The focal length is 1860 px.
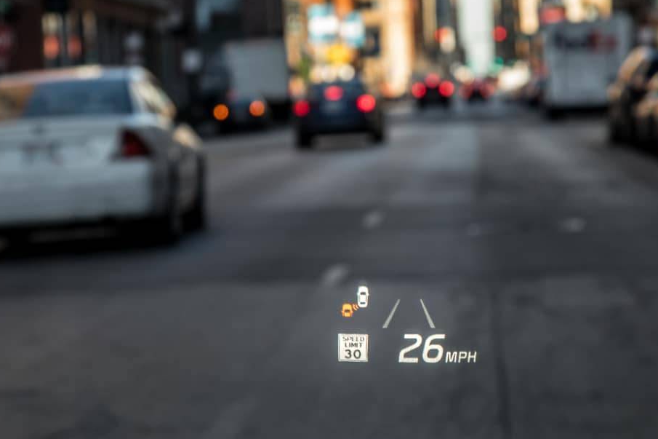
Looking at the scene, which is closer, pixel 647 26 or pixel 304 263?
pixel 304 263

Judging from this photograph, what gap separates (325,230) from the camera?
1674 cm

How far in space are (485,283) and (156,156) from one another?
3958mm

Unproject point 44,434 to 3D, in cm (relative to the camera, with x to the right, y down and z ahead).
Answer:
(-110, 83, 717)

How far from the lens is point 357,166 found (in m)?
29.8

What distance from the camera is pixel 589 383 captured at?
26.5ft

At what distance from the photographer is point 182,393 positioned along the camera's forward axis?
8055 millimetres

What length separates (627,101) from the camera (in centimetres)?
3287

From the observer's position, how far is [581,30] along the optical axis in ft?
172

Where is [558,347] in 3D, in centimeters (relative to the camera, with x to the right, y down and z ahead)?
(112, 63, 913)

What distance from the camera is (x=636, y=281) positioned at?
11878 millimetres

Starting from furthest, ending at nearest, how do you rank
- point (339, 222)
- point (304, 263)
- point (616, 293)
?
point (339, 222) → point (304, 263) → point (616, 293)

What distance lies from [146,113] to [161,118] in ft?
1.50

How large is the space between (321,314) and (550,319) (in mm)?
1327

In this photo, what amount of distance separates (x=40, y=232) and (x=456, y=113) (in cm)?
5470

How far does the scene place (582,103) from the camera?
5207 centimetres

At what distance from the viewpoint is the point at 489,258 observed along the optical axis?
13.7 m

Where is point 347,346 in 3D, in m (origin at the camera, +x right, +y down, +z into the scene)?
(0.04, 0.25, 3.73)

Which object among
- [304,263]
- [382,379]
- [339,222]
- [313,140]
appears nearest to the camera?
[382,379]

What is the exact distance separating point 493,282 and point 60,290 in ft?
9.47

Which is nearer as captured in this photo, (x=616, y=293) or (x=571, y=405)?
(x=571, y=405)

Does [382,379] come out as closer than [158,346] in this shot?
Yes

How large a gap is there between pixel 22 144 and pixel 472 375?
23.1 feet
